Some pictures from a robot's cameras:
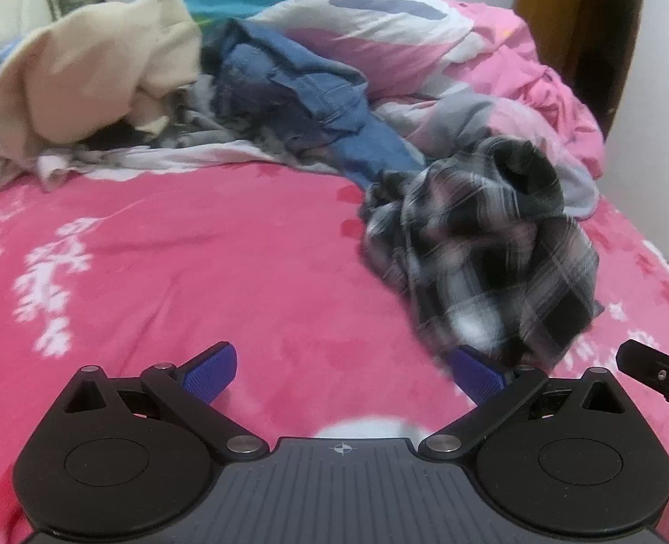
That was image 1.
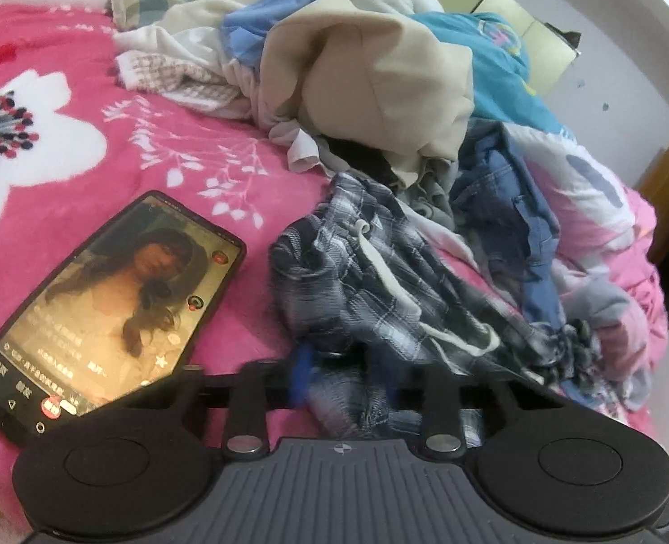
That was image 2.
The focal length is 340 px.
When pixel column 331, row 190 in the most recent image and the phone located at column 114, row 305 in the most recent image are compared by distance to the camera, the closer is the phone located at column 114, row 305 in the most recent image.
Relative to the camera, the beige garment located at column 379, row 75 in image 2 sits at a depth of 30.7 centimeters.
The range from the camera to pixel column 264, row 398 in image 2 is 8.1 centimeters.
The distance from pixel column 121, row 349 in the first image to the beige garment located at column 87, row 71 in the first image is 32.2 centimeters.
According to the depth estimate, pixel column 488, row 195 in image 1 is 20.2 centimeters from the camera.
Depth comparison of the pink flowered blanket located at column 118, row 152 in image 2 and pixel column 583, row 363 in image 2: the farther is pixel column 583, row 363 in image 2.
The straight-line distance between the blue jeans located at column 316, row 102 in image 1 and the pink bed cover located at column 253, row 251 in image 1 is 23.8 centimeters.
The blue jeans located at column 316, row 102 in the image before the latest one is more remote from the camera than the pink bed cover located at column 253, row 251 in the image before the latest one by 11.9 centimeters.
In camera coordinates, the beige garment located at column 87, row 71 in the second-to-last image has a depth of 25.1 centimeters.
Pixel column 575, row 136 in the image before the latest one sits 78.7 centimeters from the camera.
